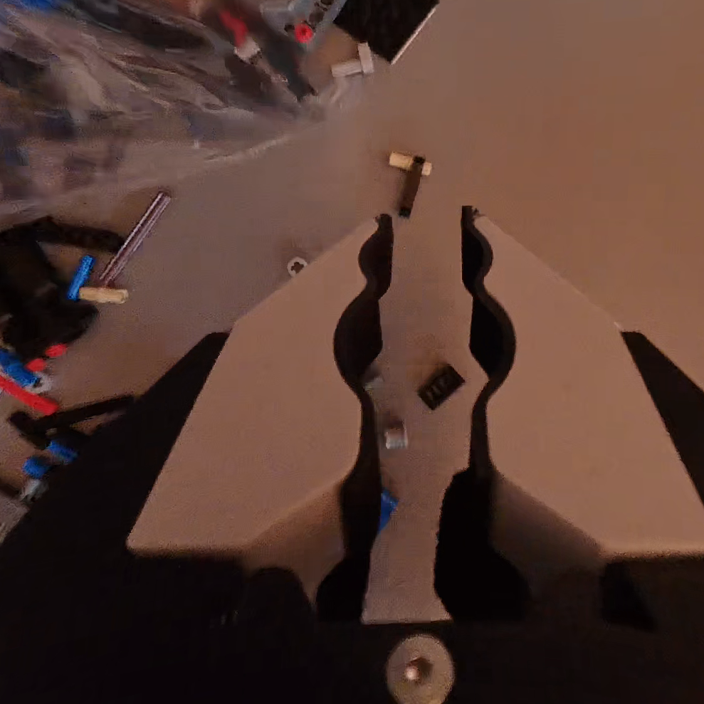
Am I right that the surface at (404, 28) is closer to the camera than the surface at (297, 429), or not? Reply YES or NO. NO
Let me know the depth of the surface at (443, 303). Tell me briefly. It's roughly 21.3cm from the lens.
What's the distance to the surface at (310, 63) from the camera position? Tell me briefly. Its depth is about 21.4cm.
